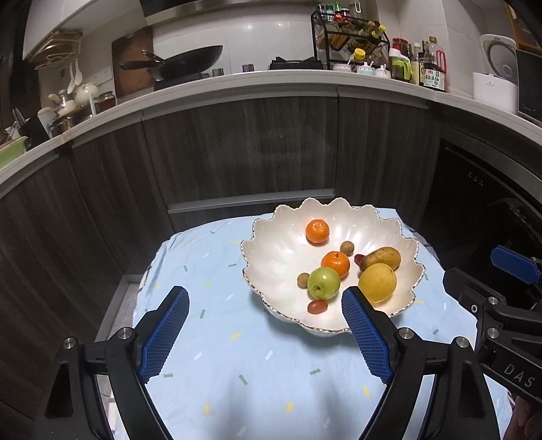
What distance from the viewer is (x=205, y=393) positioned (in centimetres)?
19.7

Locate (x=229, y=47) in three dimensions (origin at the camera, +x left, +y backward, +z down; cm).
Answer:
(19.9, -85.2, -88.2)

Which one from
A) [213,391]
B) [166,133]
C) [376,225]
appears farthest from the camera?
[166,133]

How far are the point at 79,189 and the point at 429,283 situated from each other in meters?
1.11

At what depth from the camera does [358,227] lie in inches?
15.88

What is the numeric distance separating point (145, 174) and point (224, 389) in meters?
0.67

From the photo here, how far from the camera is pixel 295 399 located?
19.3 cm

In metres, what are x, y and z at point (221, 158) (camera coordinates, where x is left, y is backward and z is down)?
(0.148, -0.639, -0.189)

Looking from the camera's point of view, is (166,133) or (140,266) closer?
(166,133)

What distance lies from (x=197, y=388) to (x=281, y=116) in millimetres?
642

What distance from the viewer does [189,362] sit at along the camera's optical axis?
233 mm

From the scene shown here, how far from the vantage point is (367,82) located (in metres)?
0.50

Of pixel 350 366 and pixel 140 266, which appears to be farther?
pixel 140 266

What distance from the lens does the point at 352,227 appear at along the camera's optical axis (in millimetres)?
410

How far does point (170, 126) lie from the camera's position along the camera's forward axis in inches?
22.25

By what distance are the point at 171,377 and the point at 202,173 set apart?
0.58 meters

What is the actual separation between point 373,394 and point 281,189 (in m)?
0.62

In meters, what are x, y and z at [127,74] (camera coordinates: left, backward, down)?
(0.771, -0.810, -0.811)

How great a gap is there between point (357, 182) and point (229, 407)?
718 millimetres

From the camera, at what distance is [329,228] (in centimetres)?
40.6

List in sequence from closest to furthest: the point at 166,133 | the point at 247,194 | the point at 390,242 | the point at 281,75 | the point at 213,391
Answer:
the point at 213,391 < the point at 390,242 < the point at 281,75 < the point at 166,133 < the point at 247,194

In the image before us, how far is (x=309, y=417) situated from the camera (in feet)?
0.56
